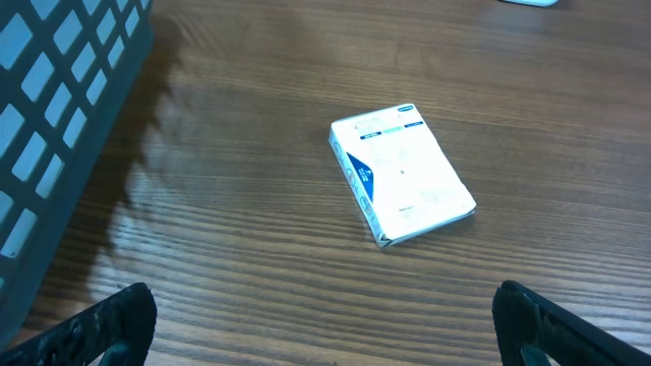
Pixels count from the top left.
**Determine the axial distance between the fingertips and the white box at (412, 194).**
Around 15.0 centimeters.

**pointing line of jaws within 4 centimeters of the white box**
No.

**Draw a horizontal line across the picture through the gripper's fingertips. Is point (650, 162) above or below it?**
Above.

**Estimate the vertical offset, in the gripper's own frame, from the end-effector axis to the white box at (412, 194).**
Down by 4.5 centimeters.

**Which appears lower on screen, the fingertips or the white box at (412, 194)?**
The fingertips.

